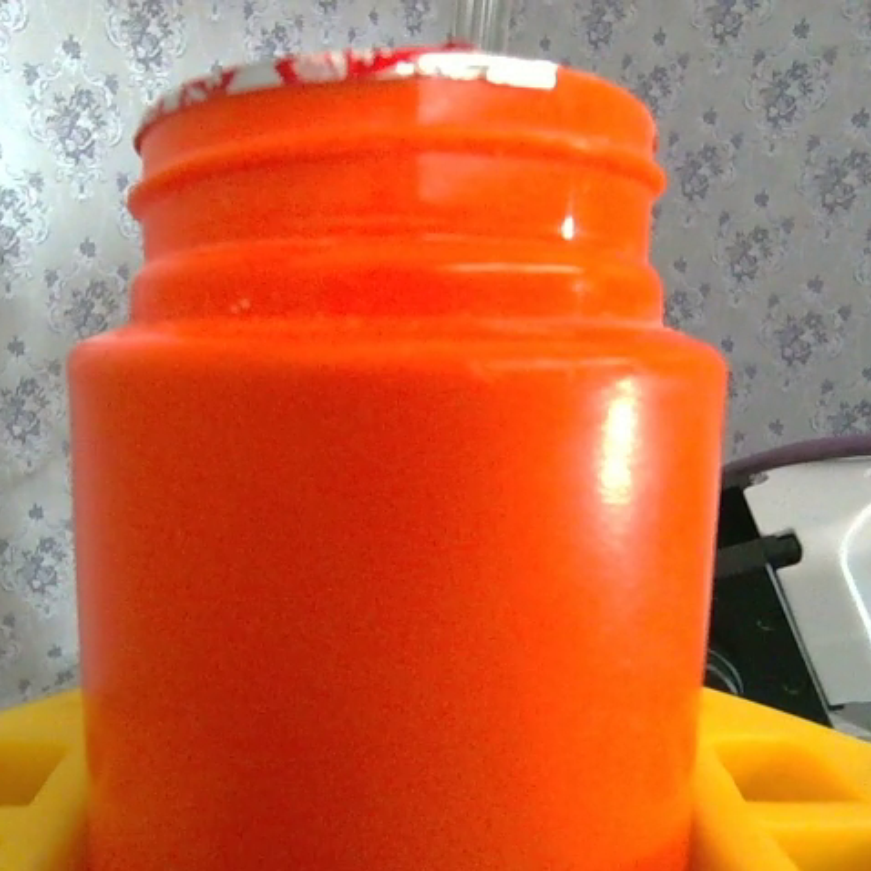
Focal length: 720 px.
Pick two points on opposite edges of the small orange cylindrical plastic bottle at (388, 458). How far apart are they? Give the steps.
Real span ≈ 5.1 cm
Edges: (73, 458), (720, 458)
Span in pixels = 720 - 73 = 647 px
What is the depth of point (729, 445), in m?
0.677
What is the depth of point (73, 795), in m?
0.060
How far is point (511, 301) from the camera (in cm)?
5.1
